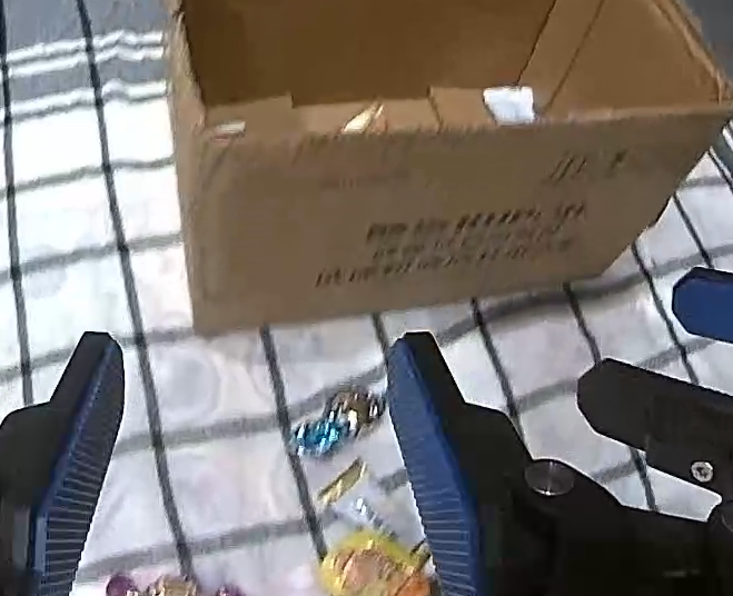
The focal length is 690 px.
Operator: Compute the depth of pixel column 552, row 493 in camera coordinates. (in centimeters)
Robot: roughly 8.5 centimeters
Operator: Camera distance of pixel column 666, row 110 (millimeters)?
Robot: roughly 242 millimeters
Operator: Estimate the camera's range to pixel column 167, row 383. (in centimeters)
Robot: roughly 31.4 centimeters
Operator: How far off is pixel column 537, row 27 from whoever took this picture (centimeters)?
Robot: roughly 38.2 centimeters
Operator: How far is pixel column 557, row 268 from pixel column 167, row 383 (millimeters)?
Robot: roughly 205 millimeters
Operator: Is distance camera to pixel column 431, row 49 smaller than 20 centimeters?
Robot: no
